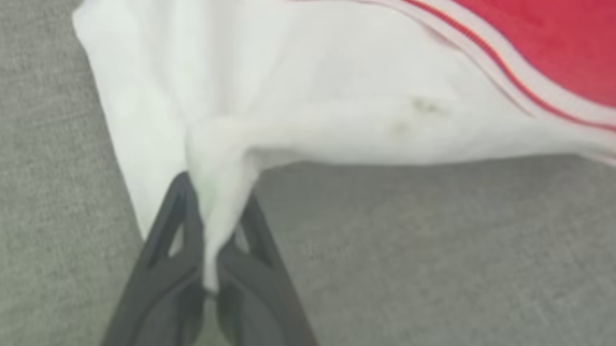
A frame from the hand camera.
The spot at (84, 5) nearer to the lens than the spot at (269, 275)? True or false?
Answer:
false
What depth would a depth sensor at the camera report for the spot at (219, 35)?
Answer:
Measured from the camera, the spot at (219, 35) is 6.2 in away.
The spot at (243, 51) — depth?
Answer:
The scene depth at the spot at (243, 51) is 6.2 in.
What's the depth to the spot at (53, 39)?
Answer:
Relative to the camera, the spot at (53, 39) sits at a depth of 6.4 in.
